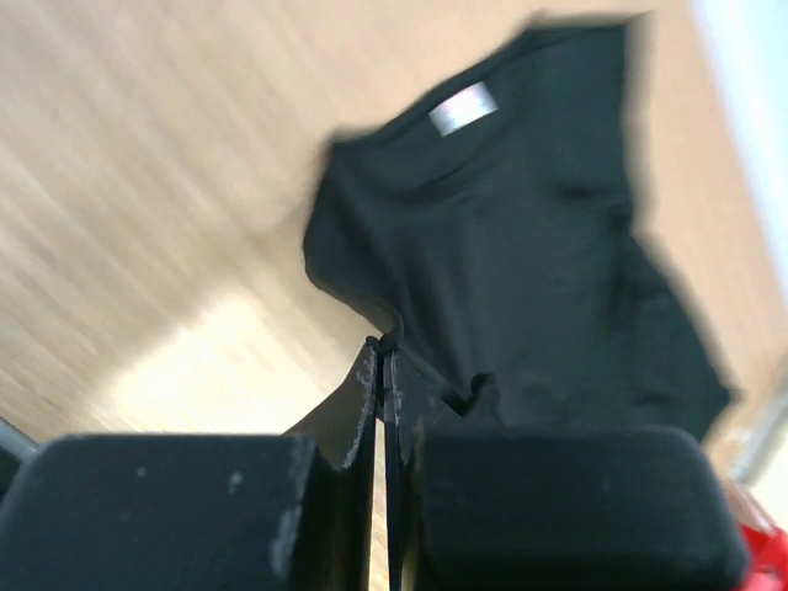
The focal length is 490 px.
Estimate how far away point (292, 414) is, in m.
0.356
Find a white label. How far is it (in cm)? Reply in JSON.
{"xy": [472, 104], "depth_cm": 38.4}
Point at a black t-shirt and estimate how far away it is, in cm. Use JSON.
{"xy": [474, 218], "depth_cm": 38.6}
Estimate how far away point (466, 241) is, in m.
0.383
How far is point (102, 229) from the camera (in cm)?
28.7
